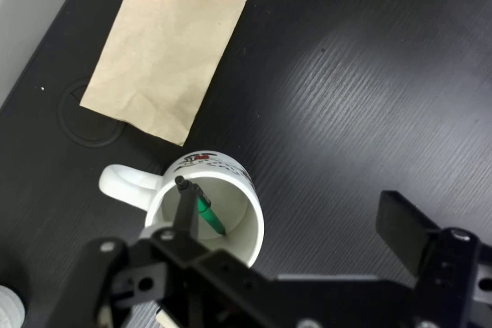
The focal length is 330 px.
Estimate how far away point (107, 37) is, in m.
0.32
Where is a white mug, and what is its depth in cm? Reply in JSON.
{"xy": [145, 189], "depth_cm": 25.3}
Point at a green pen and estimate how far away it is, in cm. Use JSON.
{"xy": [218, 227], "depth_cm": 31.5}
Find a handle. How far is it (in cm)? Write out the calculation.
Location: (127, 183)
Edges: (102, 173), (154, 194)
Size in pixels = √((154 - 102)² + (194 - 173)²) = 56 px
Physical size ≈ 4.5 cm
Depth = focal length · physical size / size in pixels = 330 · 4.5 / 56 = 26.5 cm
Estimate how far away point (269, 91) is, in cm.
33.8
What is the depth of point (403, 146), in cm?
35.4
